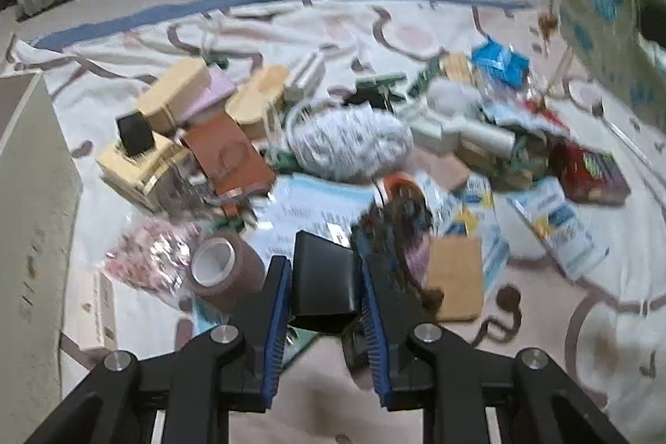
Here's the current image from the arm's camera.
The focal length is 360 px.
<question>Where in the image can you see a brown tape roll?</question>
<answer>(225, 272)</answer>
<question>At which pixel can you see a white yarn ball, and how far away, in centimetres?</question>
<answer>(349, 140), 24 centimeters</answer>
